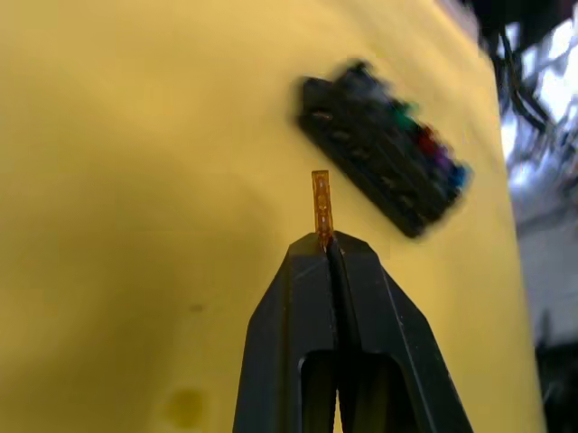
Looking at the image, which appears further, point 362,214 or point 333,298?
point 362,214

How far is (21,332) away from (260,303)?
0.192 ft

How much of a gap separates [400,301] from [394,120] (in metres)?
0.131

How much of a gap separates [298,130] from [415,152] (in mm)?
59

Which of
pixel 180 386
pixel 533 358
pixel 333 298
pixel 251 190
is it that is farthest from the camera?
pixel 533 358

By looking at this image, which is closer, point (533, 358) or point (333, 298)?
point (333, 298)

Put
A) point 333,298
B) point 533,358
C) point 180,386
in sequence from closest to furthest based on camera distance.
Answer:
point 333,298 < point 180,386 < point 533,358

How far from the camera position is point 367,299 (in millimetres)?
66

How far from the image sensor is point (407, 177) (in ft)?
0.573

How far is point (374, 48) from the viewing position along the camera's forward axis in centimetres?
27.6

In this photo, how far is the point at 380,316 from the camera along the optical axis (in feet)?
0.208

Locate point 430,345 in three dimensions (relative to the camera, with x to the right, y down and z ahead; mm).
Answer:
(25, 22, 61)

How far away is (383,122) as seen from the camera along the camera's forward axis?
171mm

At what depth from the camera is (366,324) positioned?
0.062m

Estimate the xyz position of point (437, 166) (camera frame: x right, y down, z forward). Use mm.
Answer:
(76, -27, 179)

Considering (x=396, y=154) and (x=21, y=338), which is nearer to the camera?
(x=21, y=338)

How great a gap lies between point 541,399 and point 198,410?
0.682ft

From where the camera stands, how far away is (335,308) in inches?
2.72

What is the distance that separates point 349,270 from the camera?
72 mm

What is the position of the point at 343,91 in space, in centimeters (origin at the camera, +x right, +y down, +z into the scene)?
(2.7, -6.1, 16.8)

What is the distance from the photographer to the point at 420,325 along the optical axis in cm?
6.4
